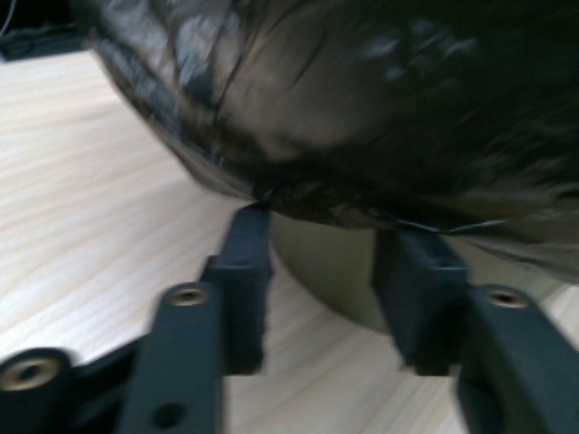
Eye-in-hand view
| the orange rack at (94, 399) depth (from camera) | Not in this picture. |
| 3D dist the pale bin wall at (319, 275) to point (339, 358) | 1.5 inches. |
